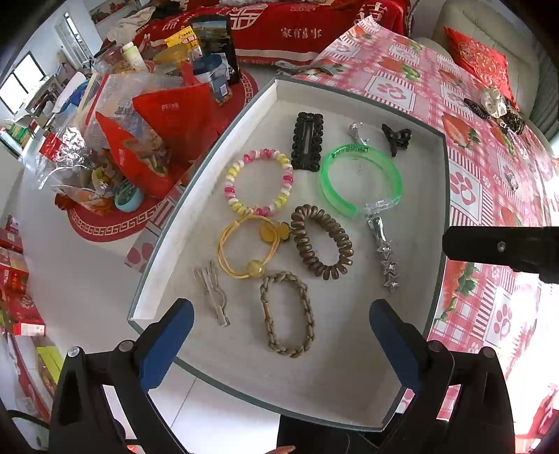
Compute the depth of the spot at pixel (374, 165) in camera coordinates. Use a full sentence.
Seen from the camera, the spot at pixel (374, 165) lies at a depth of 7.5 inches.
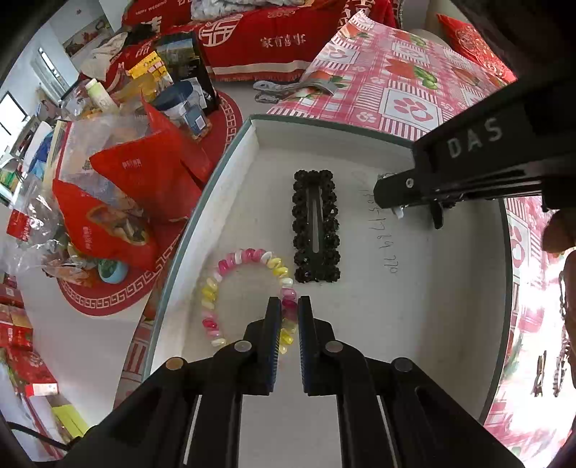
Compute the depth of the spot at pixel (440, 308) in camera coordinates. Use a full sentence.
Seen from the camera, the spot at pixel (440, 308) lies at a depth of 4.7 inches.
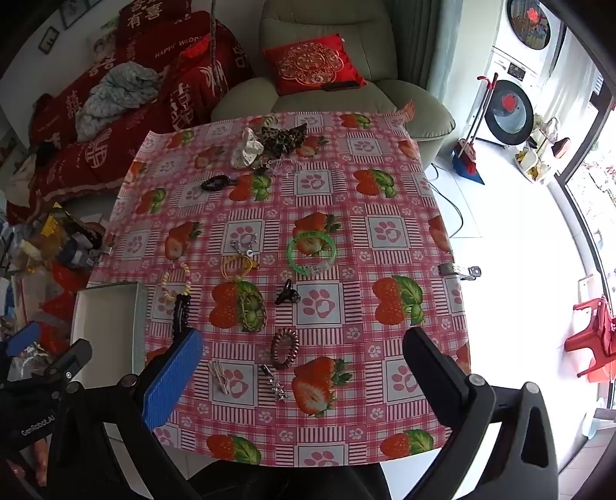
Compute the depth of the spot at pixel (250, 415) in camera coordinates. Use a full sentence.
Seen from the camera, the spot at pixel (250, 415) lies at a depth of 11.0 inches.
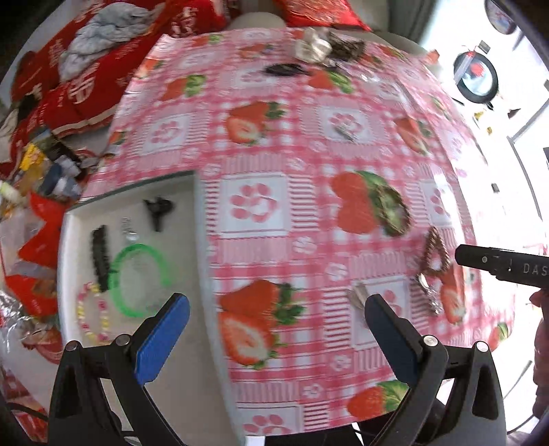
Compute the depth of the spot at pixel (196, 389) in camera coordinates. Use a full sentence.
Seen from the camera, the spot at pixel (196, 389) lies at a depth of 6.1 inches.
